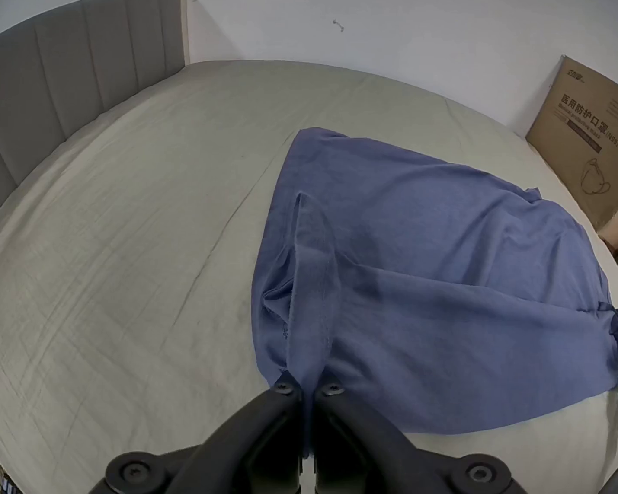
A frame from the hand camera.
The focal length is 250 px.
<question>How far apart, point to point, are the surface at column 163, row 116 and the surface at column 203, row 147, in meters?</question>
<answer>That's roughly 0.188 meters.</answer>
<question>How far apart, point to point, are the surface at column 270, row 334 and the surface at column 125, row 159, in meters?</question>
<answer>That's roughly 0.328 meters.</answer>
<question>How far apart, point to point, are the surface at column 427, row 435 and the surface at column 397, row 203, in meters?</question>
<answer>That's roughly 0.223 meters.</answer>
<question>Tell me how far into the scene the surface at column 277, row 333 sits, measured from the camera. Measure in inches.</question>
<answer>Approximately 5.9 inches.</answer>
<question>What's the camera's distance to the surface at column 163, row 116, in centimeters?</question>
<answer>Roughly 36.8 centimeters from the viewpoint.</answer>
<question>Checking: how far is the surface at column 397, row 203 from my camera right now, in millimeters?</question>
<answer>Maybe 258 millimeters.</answer>
